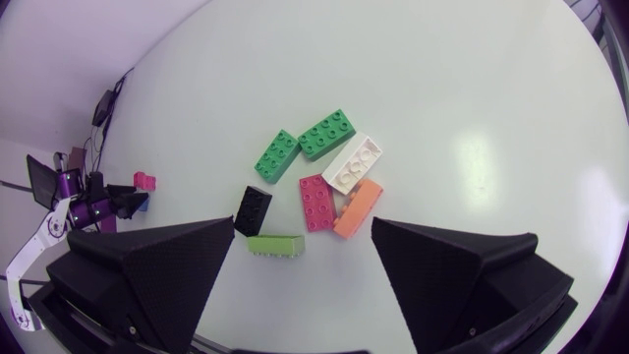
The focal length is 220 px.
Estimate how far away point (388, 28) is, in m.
0.263
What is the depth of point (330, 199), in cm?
24.3
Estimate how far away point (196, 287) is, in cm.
7.0
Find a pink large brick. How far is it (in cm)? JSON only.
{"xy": [317, 198], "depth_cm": 24.1}
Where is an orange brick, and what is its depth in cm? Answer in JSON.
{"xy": [355, 211], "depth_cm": 21.4}
